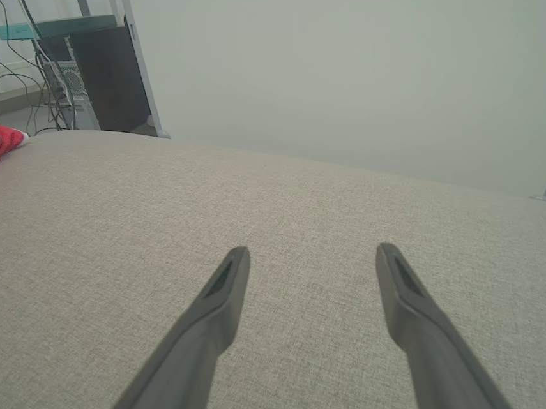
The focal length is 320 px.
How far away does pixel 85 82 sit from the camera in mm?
1355

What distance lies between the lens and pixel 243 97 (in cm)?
78.2

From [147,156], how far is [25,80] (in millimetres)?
2185

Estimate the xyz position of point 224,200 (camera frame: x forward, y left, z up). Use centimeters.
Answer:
(32.8, 4.9, 0.4)

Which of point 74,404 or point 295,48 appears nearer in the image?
point 74,404

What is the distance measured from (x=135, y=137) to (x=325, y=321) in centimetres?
47.5

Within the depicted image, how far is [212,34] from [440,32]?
18.87 inches

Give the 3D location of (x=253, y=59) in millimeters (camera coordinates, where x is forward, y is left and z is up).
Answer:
(725, 41, 321)

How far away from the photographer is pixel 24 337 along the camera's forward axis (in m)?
0.21

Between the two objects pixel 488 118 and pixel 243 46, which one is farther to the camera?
pixel 243 46

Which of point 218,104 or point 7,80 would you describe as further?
point 7,80

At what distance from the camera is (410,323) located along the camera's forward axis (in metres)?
0.07

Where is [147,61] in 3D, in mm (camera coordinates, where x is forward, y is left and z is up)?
(867, 321, 366)

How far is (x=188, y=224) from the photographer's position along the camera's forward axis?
0.964 feet

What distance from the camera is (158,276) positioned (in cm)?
23.8

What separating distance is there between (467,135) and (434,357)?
2.129 ft

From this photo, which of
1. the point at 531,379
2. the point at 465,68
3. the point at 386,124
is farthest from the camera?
the point at 386,124

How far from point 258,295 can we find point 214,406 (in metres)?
0.07

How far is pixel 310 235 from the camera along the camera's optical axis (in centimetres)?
26.8

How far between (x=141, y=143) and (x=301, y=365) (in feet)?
1.47

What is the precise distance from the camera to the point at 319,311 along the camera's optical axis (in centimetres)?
19.9

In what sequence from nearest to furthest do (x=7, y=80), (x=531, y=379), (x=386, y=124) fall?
1. (x=531, y=379)
2. (x=386, y=124)
3. (x=7, y=80)

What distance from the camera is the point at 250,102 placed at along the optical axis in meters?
0.78
